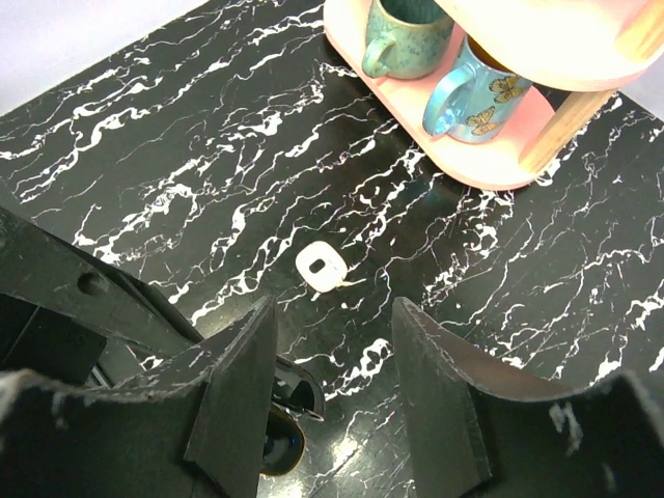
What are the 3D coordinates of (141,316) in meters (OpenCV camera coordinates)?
(-0.071, 0.023, 0.149)

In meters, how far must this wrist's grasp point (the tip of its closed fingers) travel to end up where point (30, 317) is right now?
0.112

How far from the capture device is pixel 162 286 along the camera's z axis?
441 millimetres

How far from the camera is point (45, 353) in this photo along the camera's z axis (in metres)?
0.158

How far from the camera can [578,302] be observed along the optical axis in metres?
0.456

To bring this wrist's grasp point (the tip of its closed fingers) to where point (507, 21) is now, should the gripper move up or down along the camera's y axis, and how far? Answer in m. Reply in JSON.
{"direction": "up", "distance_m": 0.215}

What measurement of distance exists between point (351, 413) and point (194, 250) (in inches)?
9.65

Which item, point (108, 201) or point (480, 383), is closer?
point (480, 383)

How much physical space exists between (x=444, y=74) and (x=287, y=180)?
9.74 inches

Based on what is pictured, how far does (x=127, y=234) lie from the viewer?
1.515 ft

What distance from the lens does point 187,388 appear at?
0.227ft

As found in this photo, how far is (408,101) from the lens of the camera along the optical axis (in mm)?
511

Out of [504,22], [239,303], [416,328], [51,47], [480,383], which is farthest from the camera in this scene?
[51,47]

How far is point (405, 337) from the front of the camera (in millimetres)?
122

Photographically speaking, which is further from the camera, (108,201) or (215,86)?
(215,86)

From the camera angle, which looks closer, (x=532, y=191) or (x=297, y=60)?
(x=532, y=191)

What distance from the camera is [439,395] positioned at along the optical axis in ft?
0.271

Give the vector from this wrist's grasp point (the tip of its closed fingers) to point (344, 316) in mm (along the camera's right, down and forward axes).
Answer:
(11, 49, 289)

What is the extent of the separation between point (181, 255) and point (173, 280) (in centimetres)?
3.0

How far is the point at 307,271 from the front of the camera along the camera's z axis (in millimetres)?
438

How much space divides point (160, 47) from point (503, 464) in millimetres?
656

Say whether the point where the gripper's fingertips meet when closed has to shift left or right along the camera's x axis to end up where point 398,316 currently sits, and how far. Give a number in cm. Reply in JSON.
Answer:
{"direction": "right", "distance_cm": 2.2}

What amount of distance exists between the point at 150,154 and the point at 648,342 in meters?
0.618

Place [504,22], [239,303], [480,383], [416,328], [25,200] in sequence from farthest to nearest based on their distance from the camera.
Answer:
[25,200] > [239,303] > [504,22] > [416,328] > [480,383]

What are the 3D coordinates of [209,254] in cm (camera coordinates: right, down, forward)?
(-14.3, 0.1, 45.7)

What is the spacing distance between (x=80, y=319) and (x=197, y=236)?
13.32 inches

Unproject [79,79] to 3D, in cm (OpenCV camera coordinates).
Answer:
(-34.4, -23.3, 53.8)
